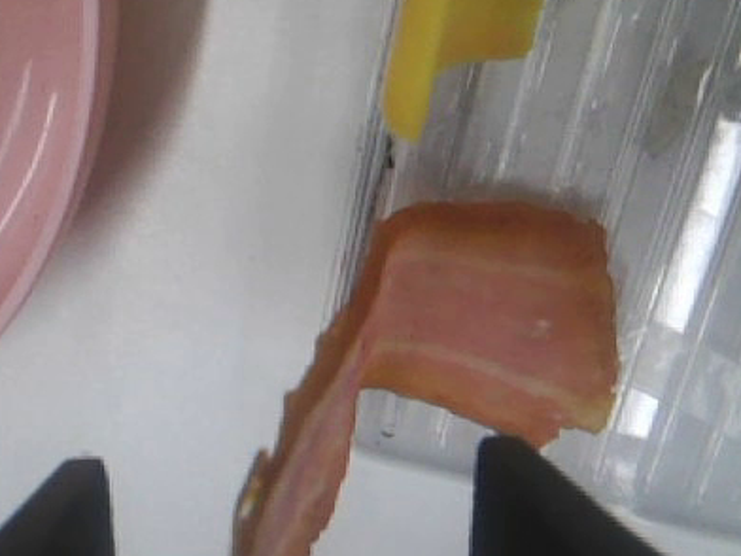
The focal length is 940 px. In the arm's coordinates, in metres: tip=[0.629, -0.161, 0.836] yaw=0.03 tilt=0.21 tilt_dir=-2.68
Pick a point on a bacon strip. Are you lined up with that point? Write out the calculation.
Bacon strip: pixel (477, 314)
Going straight down, the gripper lands at: (276, 510)
Error right in the picture ≈ 0.028 m
Error up in the picture ≈ -0.007 m (measured parallel to the ground, though from here the point appears above the landing spot)
Picture right, in the arm's axes = (cos(yaw), sin(yaw)) = (cos(0.03), sin(0.03)) = (1.000, 0.030)
Picture up, in the arm's axes = (-sin(yaw), cos(yaw)) = (-0.030, 1.000)
Move = error right · picture right + error up · picture up = 0.028 · (1.000, 0.030) + (-0.007) · (-0.030, 1.000) = (0.028, -0.006) m
Goal = tip + move = (0.629, -0.161) + (0.028, -0.006) = (0.657, -0.167) m
Length of the move = √(0.028² + (-0.006)²) = 0.029 m
Lined up (within 0.02 m)? 0.029 ≥ 0.02, so no
